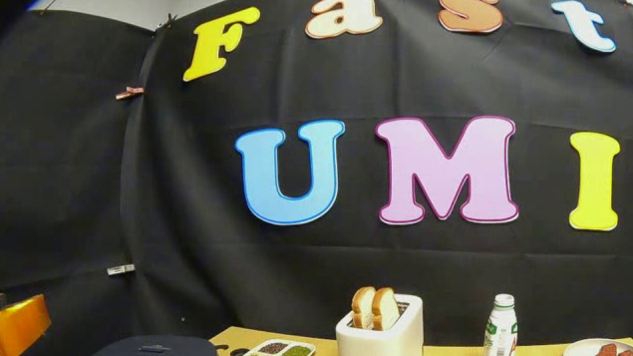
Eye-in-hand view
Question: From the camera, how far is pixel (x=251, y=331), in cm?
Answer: 83.2

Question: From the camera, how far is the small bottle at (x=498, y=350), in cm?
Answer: 44.4

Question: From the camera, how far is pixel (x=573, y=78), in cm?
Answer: 69.7

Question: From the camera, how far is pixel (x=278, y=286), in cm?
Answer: 88.3

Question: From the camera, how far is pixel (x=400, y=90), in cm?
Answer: 85.3

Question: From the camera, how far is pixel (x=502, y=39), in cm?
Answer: 78.5

